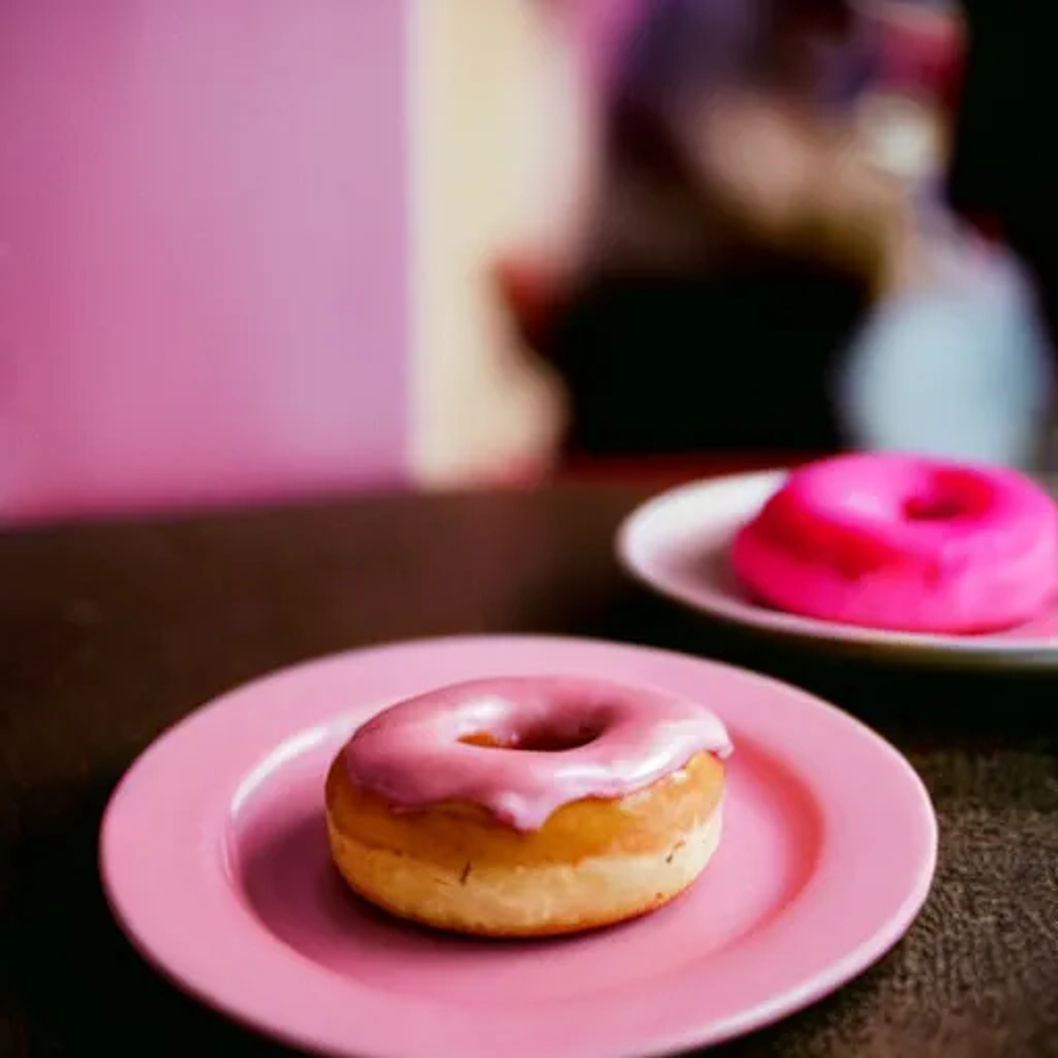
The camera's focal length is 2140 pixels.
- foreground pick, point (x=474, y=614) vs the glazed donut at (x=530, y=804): the glazed donut at (x=530, y=804)
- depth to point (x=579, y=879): 47.6 centimeters
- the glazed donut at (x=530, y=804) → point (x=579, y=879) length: 2.1 centimeters
